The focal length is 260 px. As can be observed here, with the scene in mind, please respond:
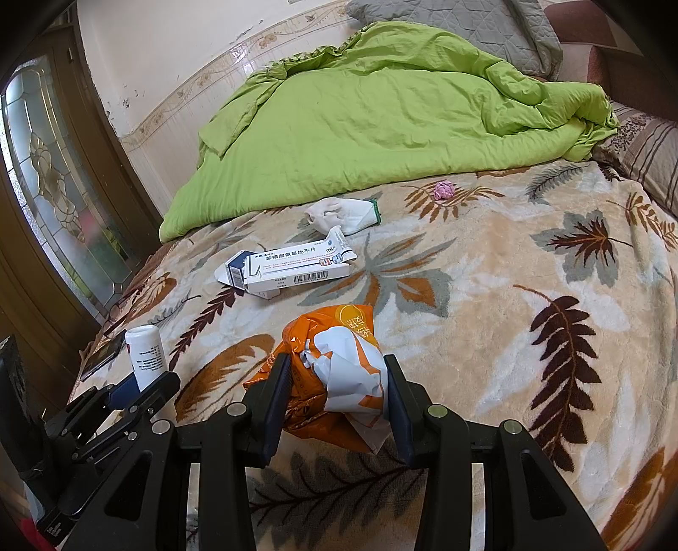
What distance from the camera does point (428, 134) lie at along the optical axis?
430 millimetres

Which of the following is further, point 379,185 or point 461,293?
point 379,185

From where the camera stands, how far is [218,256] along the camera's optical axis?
0.40 m

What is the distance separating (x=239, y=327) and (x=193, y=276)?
23.3cm

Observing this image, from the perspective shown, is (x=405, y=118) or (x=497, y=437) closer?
(x=497, y=437)

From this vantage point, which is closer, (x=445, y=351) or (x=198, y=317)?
(x=445, y=351)

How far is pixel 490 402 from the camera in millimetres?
129

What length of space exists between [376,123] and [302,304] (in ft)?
1.43

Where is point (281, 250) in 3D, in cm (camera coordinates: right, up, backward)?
(-6.1, 5.0, -29.5)

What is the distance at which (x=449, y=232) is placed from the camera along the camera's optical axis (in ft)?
0.90

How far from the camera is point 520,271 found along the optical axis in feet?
0.64

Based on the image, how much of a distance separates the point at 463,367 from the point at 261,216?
1.606 feet

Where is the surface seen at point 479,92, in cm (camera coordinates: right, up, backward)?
(32.7, 45.3, -38.5)

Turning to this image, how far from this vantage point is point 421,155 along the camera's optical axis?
413mm

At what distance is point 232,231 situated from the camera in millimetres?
520

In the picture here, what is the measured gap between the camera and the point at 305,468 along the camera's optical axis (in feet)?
0.45

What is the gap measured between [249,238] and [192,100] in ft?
2.79
